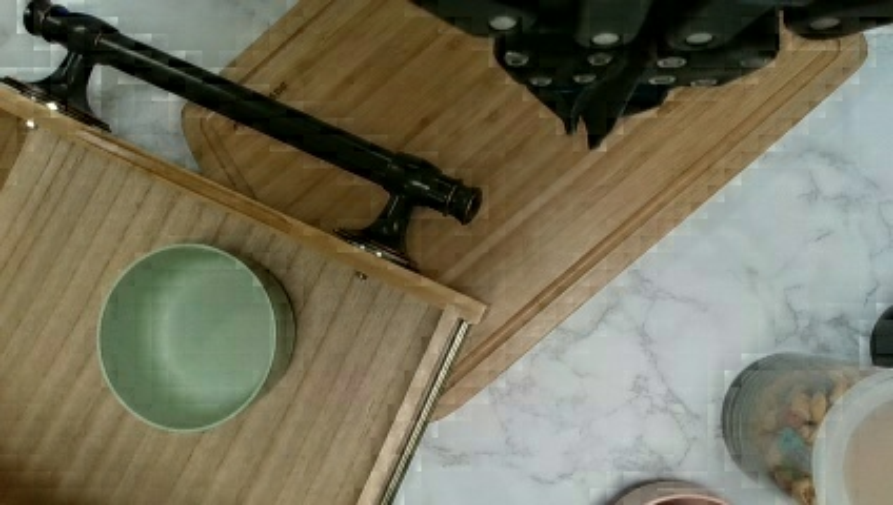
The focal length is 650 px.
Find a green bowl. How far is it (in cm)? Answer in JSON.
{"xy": [190, 337], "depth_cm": 44.4}
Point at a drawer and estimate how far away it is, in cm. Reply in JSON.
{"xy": [348, 369], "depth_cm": 44.1}
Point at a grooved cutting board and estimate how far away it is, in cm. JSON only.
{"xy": [548, 211], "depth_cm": 45.6}
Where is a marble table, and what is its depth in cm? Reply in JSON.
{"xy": [683, 348], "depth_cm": 45.4}
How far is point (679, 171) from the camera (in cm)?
45.3
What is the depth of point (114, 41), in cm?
40.9
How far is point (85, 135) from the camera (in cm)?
38.0
